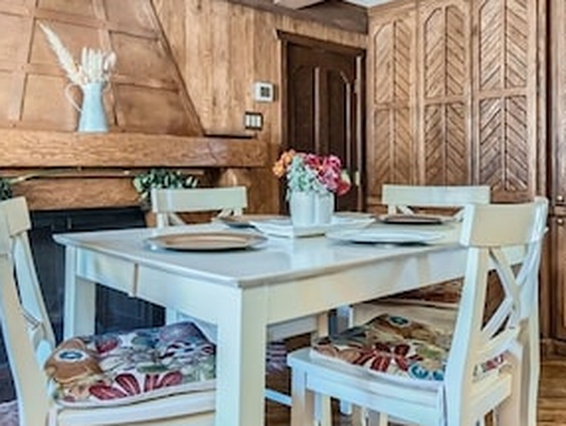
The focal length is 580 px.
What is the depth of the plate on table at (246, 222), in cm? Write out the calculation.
Edges: (212, 220), (276, 220)
Actual span ≈ 25.1 cm
Apparent span = 276 - 212 = 64 px
Distance = focal length × actual span / apparent span = 580 × 25.1 / 64 = 227.5 cm
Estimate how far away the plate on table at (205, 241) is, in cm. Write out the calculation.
Edges: (147, 241), (263, 241)
Actual span ≈ 35.6 cm
Apparent span = 263 - 147 = 116 px
Distance = focal length × actual span / apparent span = 580 × 35.6 / 116 = 178.0 cm
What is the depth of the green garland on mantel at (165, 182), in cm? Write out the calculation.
Edges: (139, 201), (196, 176)
Actual span ≈ 33.6 cm
Apparent span = √((196 - 139)² + (201 - 176)²) = 62 px
Distance = focal length × actual span / apparent span = 580 × 33.6 / 62 = 314.3 cm
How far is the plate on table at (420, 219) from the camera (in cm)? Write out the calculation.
Edges: (377, 218), (453, 221)
Actual span ≈ 30.1 cm
Apparent span = √((453 - 377)² + (221 - 218)²) = 76 px
Distance = focal length × actual span / apparent span = 580 × 30.1 / 76 = 229.7 cm
